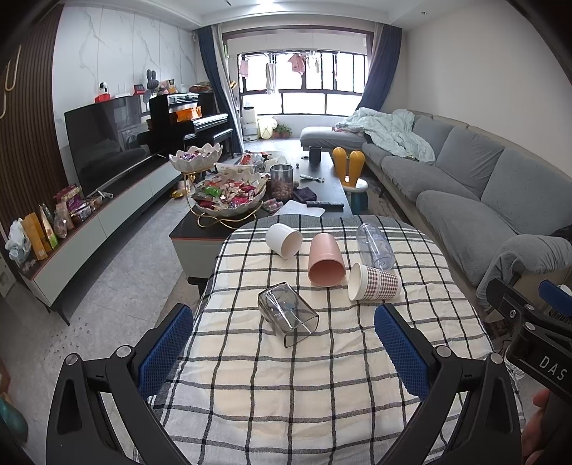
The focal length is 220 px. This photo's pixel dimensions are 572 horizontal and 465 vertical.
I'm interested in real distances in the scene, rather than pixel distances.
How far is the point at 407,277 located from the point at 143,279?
4.354 ft

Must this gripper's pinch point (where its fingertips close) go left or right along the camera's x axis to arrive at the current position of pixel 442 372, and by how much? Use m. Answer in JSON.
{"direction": "right", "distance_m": 0.055}

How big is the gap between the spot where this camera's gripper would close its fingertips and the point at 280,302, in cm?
21.9

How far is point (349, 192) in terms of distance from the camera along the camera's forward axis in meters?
1.55

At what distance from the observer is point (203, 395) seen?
256 millimetres

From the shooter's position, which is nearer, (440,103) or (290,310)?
(290,310)

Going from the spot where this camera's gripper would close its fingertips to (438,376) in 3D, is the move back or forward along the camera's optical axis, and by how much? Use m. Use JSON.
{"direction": "back", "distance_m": 0.080}

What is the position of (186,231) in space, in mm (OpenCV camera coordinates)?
(-364, -42, 772)

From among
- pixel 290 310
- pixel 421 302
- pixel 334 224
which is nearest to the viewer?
pixel 290 310

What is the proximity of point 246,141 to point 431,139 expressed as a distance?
3596 millimetres

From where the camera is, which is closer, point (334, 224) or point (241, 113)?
point (334, 224)

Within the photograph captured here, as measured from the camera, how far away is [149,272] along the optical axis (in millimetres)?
1176

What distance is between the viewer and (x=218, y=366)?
299mm

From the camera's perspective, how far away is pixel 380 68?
2246 millimetres

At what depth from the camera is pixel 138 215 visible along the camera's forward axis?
1.52 meters

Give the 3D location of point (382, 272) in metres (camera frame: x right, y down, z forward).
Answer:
(0.186, 0.054, 0.383)

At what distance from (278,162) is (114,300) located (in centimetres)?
123.4

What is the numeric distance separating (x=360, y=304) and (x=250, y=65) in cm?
472.2

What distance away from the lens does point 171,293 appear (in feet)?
3.44

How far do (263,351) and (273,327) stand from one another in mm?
46

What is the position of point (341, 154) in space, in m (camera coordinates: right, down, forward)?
(0.385, -0.589, 1.348)

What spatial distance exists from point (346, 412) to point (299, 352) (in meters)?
0.13

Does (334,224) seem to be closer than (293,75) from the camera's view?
Yes

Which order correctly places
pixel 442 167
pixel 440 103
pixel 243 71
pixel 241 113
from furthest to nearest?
pixel 241 113, pixel 243 71, pixel 440 103, pixel 442 167

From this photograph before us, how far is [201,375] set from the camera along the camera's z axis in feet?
0.93

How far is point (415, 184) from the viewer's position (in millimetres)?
1179

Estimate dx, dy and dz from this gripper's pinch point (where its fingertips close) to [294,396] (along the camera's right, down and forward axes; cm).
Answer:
(1.7, 18.6, 13.1)
